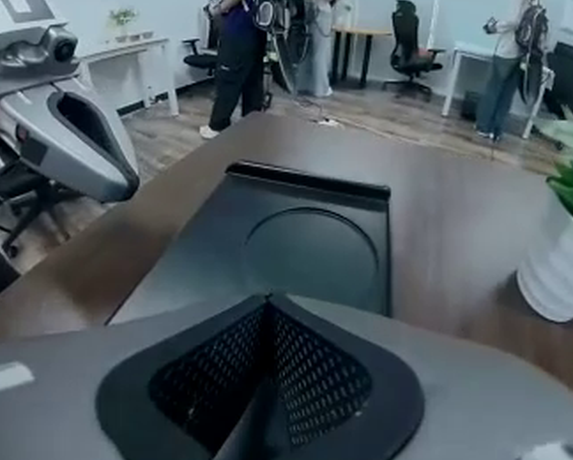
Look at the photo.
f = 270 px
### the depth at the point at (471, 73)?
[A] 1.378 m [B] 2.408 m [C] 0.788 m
[B]

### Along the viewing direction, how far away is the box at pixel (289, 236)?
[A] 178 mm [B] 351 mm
[A]

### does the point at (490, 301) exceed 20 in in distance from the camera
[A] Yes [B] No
[B]

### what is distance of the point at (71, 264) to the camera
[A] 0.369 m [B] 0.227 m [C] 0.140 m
[B]

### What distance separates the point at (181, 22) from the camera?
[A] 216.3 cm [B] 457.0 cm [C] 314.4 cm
[A]

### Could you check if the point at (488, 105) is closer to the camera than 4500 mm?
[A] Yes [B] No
[A]

